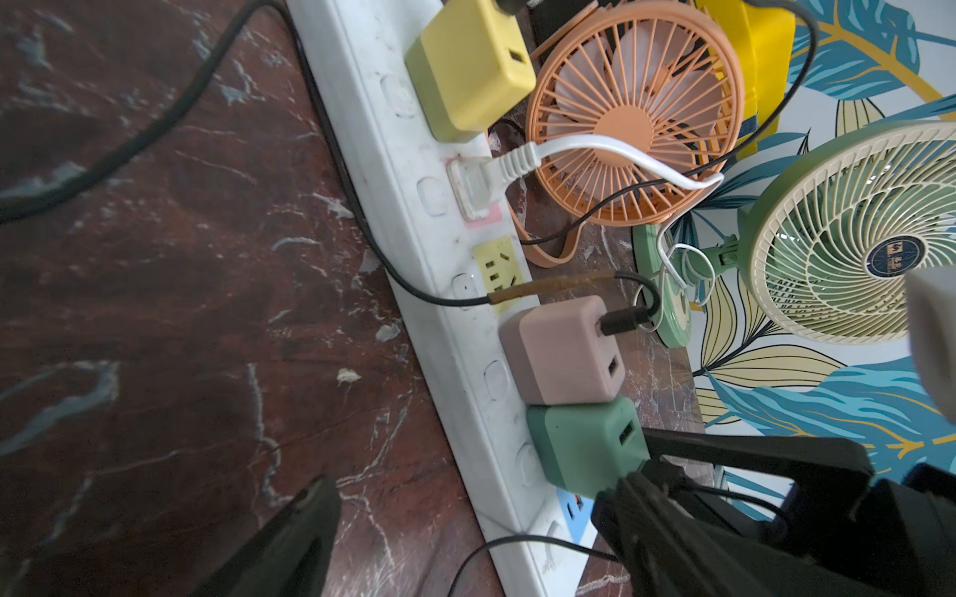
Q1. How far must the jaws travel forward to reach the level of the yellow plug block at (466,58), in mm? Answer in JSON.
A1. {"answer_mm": 99}

